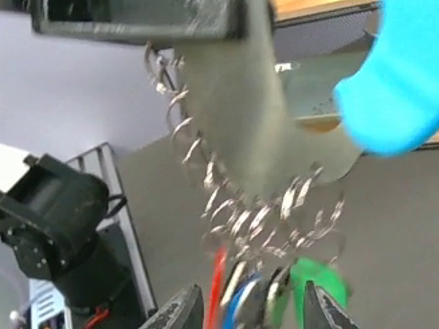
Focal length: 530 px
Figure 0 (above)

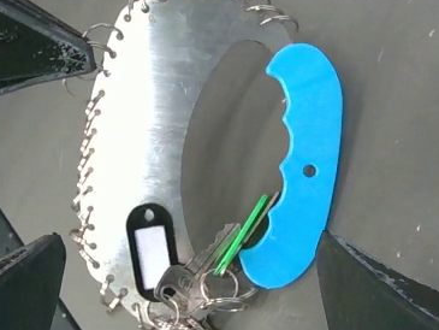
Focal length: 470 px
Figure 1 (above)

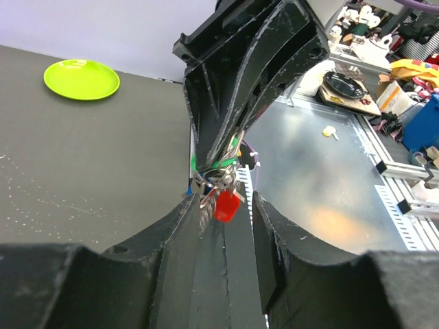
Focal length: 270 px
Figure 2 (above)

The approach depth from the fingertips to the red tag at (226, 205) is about 2cm.
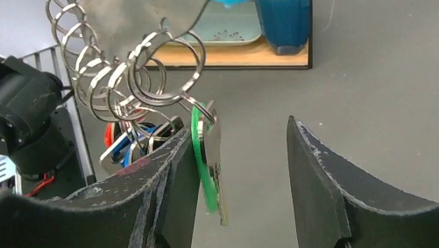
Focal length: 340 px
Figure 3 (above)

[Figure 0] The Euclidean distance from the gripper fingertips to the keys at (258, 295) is 2cm.
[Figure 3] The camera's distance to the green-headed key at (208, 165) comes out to 13cm.
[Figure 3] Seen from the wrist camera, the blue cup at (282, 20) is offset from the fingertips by 5cm right.
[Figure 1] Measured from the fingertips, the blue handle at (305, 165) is 9cm away.
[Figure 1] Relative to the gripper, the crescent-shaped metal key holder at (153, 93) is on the left.
